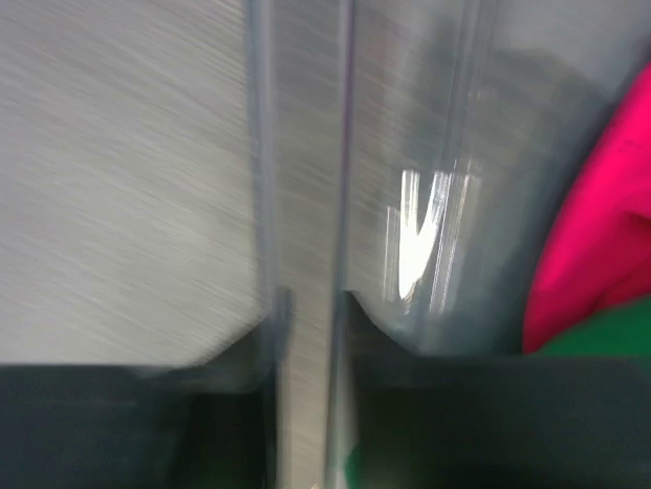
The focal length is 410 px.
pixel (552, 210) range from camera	18 cm
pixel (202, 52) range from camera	17 cm
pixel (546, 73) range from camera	16 cm
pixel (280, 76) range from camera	17 cm
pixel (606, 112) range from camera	16 cm
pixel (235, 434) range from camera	5 cm
